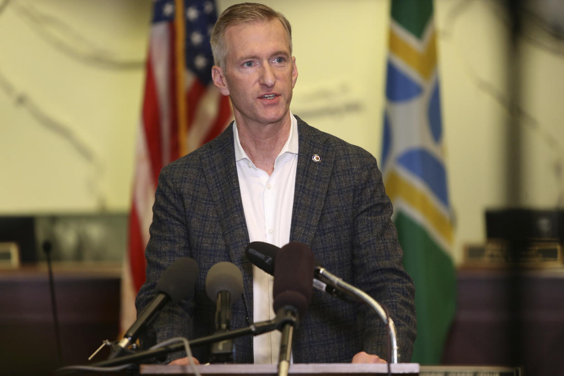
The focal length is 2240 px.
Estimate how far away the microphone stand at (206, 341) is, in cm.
386.9
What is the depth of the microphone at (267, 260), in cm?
397.0
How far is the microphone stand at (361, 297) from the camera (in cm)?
395.3
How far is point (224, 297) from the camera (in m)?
3.956
